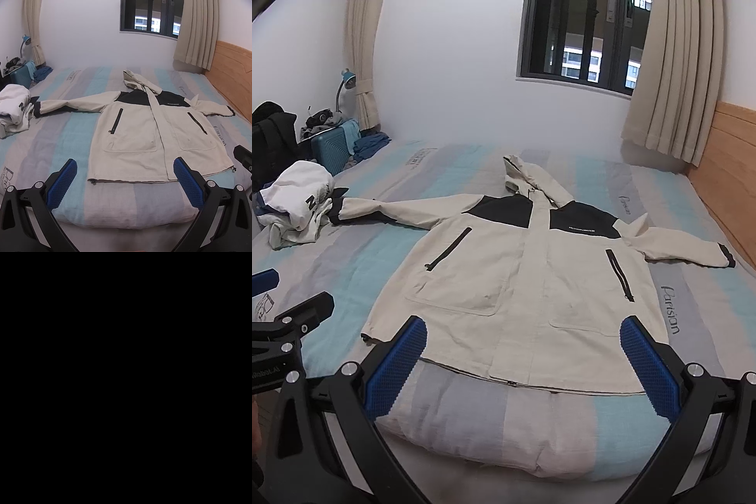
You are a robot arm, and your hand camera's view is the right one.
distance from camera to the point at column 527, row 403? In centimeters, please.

Somewhere near 30.6 centimeters.

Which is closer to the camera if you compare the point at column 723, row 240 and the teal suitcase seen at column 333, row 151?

The point at column 723, row 240 is closer to the camera.

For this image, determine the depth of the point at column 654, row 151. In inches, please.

Around 42.6 inches.

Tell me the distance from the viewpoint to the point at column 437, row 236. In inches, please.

Depth: 24.0 inches.

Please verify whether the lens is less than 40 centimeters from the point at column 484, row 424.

Yes.

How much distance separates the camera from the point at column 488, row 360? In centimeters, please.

It's about 36.0 centimeters away.

